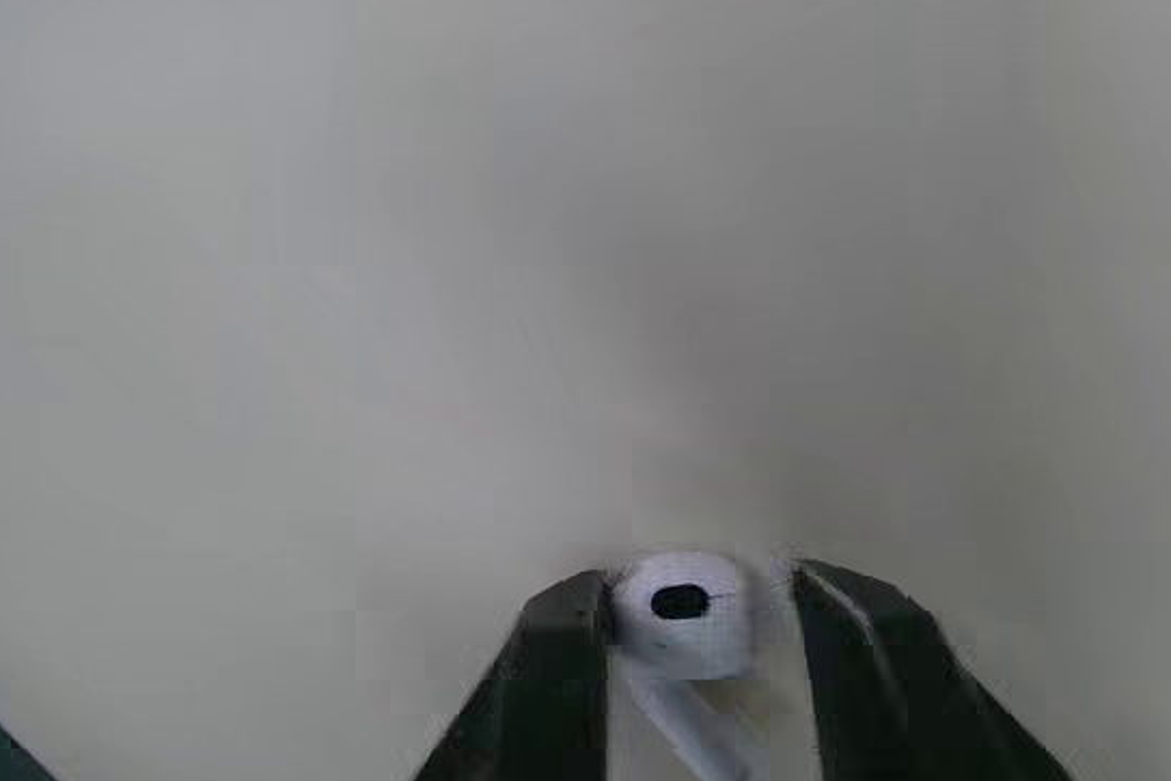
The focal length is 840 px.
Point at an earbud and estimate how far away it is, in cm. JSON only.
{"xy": [680, 615], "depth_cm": 9.6}
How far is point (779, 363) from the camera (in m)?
0.10
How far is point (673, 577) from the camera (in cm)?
9.7
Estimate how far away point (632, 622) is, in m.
0.10
